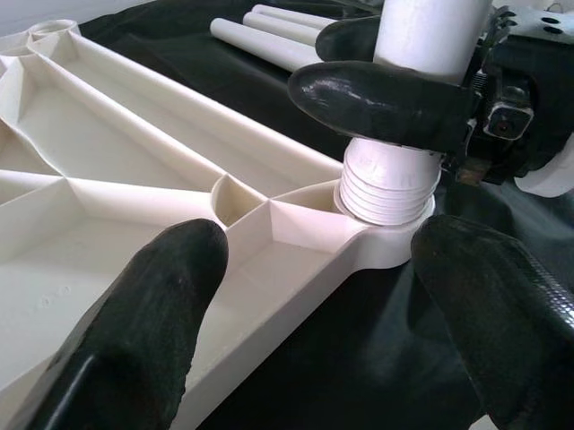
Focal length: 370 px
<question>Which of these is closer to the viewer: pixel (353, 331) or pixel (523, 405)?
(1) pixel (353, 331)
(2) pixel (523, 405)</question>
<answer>2</answer>
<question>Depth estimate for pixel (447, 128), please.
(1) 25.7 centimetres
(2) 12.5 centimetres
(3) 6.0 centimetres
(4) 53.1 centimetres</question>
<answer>2</answer>
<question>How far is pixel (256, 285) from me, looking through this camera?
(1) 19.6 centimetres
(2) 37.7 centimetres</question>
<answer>1</answer>
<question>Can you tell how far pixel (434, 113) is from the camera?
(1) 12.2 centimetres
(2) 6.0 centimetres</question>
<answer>1</answer>
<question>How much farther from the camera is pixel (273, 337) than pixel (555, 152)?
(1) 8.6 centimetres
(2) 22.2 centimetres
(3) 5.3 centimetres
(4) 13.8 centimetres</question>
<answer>3</answer>
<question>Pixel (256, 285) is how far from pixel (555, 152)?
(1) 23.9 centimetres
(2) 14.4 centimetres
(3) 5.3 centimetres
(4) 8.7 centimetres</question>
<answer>2</answer>
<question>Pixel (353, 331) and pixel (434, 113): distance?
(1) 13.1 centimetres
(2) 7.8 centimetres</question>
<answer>1</answer>
